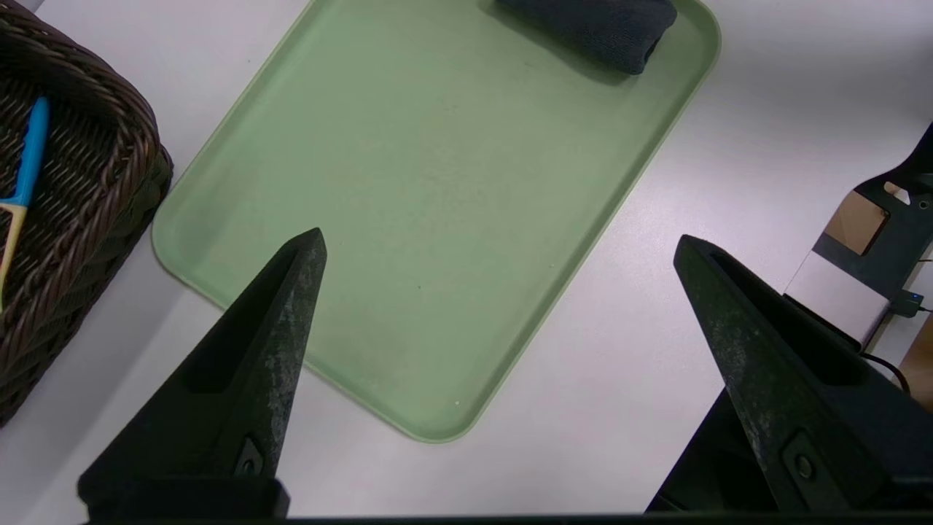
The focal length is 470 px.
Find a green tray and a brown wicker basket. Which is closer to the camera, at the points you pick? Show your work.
Green tray: at (426, 133), depth ~ 34.9 cm
Brown wicker basket: at (102, 187), depth ~ 24.4 cm
Comparison: 24.4 < 34.9
Closer: brown wicker basket
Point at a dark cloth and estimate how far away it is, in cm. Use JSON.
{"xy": [614, 28], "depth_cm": 31.7}
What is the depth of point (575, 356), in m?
0.344
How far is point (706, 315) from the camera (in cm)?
10.9
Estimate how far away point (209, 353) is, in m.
0.083
